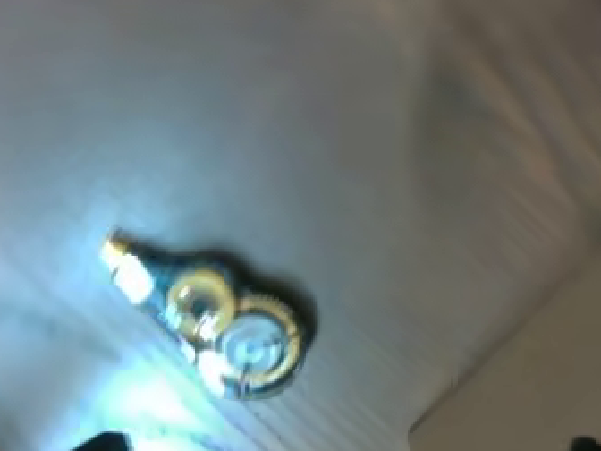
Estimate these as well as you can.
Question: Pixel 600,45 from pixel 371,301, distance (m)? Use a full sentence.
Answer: Measured point to point, pixel 600,45 and pixel 371,301 are 0.143 m apart.

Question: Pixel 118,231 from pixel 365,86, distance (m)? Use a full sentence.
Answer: Measured point to point, pixel 118,231 and pixel 365,86 are 0.117 m apart.

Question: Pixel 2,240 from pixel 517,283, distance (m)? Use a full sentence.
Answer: Measured point to point, pixel 2,240 and pixel 517,283 are 0.220 m apart.

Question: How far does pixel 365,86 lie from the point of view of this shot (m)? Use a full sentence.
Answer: The z-distance from the camera to pixel 365,86 is 0.235 m.

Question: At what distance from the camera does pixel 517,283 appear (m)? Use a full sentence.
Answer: From the lens, pixel 517,283 is about 0.254 m away.

